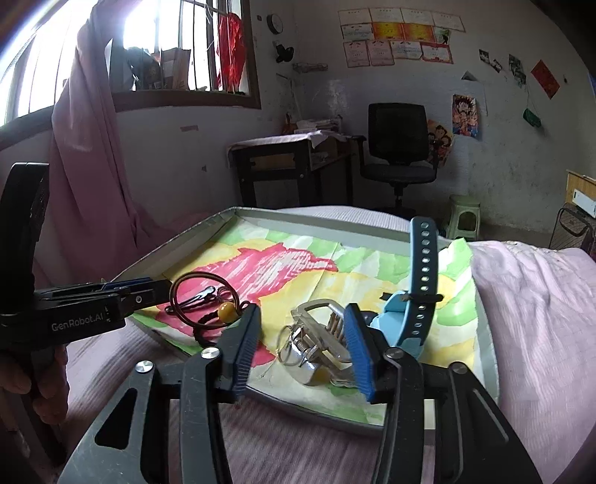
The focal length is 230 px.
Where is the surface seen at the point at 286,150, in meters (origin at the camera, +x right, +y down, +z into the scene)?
(-0.054, -0.415, 0.882)

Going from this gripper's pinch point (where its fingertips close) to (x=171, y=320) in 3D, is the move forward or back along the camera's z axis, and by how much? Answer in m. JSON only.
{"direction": "forward", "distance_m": 0.039}

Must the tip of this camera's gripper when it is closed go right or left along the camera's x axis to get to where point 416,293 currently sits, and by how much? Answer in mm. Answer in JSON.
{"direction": "right", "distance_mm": 68}

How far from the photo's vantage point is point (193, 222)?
0.756 meters

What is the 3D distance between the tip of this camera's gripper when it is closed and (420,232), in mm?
90

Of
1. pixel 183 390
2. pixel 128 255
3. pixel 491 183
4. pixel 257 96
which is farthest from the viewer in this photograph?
pixel 491 183

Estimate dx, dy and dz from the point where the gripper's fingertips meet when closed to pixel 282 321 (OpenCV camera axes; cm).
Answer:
(-1.6, 2.5, 6.7)

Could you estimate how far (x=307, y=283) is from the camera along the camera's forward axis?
0.243m

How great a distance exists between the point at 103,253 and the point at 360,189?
1.922 m

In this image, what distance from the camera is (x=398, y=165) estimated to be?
4.617 ft

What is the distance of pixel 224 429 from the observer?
10.6cm

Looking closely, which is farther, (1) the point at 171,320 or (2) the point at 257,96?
(2) the point at 257,96

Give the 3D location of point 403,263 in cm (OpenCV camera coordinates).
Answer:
(13.3, 1.6, 27.3)

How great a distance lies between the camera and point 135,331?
17.4 centimetres

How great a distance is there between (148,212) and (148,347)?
642mm

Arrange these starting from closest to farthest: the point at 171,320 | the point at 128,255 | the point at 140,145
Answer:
the point at 171,320 → the point at 128,255 → the point at 140,145

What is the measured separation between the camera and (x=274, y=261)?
0.282 meters

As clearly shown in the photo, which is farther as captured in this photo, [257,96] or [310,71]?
[310,71]

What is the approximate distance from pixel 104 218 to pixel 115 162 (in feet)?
0.496

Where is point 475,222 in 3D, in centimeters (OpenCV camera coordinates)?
(126.7, -21.2, 128.5)

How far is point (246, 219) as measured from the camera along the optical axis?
1.213 ft

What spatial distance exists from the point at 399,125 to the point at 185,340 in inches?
69.88

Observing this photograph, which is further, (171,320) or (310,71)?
(310,71)

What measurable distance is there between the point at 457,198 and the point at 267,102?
1469 millimetres

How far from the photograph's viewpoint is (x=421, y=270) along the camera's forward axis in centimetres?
12.5

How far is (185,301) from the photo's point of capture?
20.7cm

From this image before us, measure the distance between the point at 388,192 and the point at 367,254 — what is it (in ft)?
5.832
